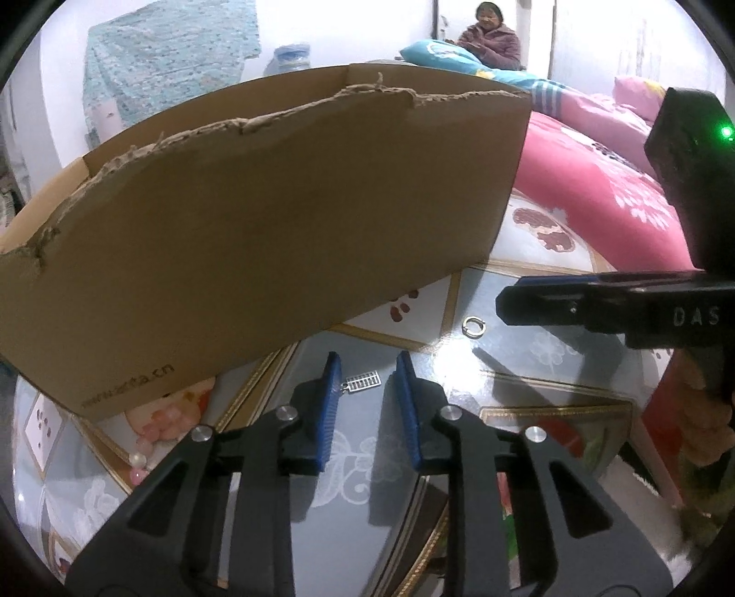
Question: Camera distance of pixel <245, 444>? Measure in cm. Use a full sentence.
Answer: Relative to the camera, pixel <245, 444> sits at a depth of 5.9 cm.

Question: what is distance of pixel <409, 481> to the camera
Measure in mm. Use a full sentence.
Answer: In this image, the depth of pixel <409, 481> is roughly 92 mm.

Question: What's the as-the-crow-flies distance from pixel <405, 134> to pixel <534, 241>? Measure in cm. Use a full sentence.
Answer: The 3D distance between pixel <405, 134> and pixel <534, 241> comes to 15.6 cm.

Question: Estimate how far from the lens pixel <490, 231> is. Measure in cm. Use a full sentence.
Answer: Along the camera's viewing axis, pixel <490, 231> is 15.7 cm out.

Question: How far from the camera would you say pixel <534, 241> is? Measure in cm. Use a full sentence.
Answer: Seen from the camera, pixel <534, 241> lies at a depth of 18.9 cm.

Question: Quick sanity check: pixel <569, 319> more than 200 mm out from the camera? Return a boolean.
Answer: false

